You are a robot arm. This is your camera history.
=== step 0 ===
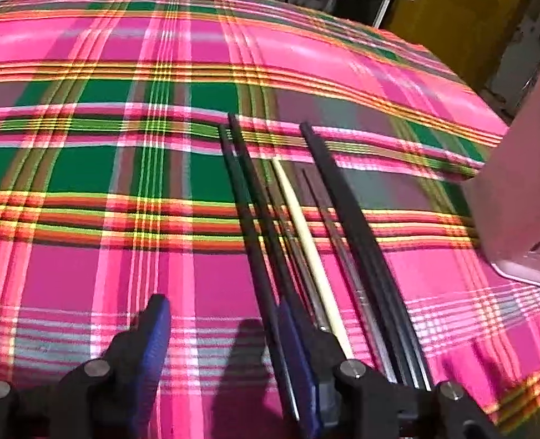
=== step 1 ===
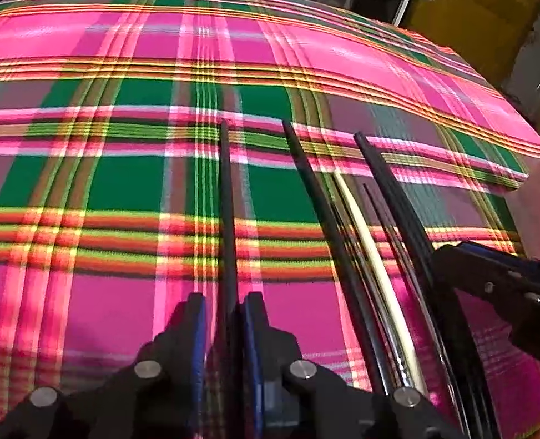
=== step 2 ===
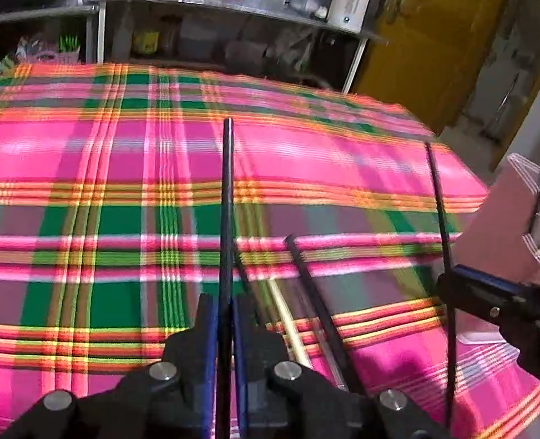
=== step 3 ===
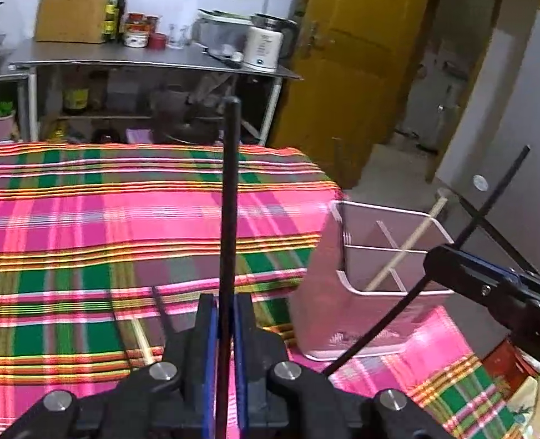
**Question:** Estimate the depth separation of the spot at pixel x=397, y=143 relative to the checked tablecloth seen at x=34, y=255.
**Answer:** 315.3 cm.

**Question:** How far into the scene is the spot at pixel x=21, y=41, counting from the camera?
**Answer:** 104.1 cm.

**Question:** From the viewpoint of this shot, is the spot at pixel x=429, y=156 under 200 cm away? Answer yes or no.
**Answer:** No.

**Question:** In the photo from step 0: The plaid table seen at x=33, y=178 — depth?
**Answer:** 14.8 cm.

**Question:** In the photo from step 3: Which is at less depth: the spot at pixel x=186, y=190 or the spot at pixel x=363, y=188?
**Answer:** The spot at pixel x=186, y=190.

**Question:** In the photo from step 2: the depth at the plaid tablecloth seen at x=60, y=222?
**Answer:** 23.1 cm.

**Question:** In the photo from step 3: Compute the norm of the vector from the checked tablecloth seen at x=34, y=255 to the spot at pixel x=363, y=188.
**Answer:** 227.0 cm.

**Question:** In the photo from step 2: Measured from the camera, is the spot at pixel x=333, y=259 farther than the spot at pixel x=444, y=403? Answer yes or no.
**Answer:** Yes.

